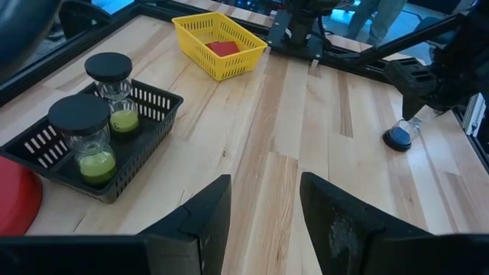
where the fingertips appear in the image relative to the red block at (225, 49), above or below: below
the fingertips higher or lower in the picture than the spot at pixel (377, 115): lower
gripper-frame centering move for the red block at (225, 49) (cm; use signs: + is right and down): (-5.2, -5.7)
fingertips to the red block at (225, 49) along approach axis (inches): 16.1
